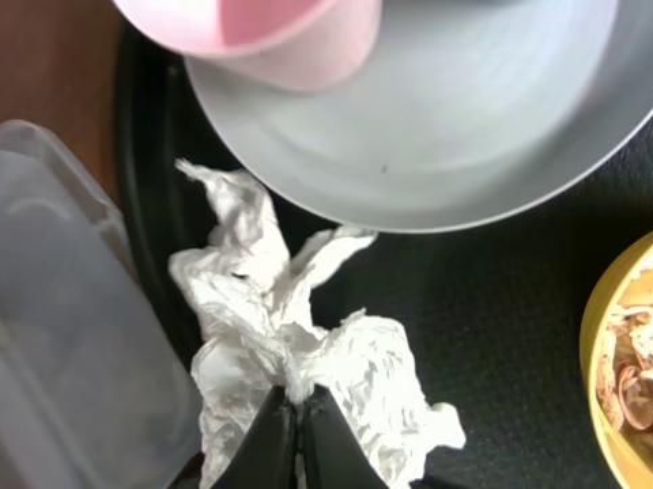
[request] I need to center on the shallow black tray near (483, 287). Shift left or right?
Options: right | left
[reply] right
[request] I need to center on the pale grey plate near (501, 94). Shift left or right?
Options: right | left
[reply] right
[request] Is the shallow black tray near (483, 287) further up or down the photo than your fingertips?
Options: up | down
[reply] up
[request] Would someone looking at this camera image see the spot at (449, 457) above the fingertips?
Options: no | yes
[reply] no
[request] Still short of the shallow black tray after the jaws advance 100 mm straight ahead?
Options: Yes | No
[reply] No
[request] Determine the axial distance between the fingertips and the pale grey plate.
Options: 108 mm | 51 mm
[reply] 108 mm
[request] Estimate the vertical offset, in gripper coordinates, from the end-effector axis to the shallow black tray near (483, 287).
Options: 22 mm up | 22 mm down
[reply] 22 mm down
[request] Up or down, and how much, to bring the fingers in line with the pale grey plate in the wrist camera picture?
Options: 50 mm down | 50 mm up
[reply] 50 mm up
